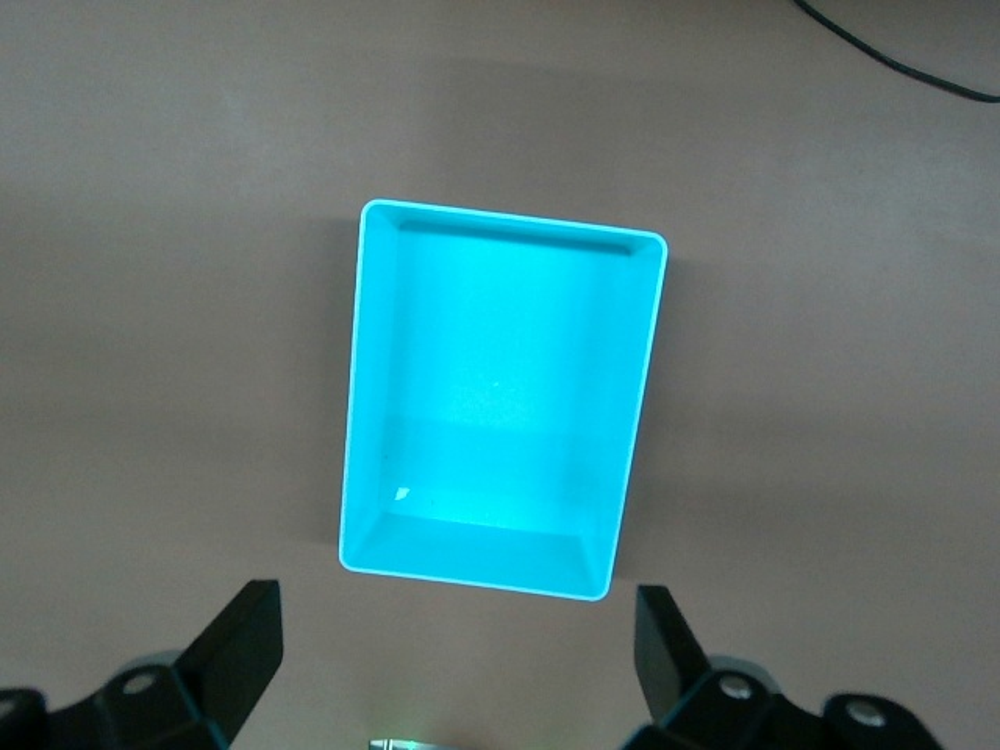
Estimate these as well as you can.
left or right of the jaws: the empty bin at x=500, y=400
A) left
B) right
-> B
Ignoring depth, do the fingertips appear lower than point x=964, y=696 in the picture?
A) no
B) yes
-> A
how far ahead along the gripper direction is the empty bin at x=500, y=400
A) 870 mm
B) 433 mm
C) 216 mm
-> B
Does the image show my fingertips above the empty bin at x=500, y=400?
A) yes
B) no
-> B
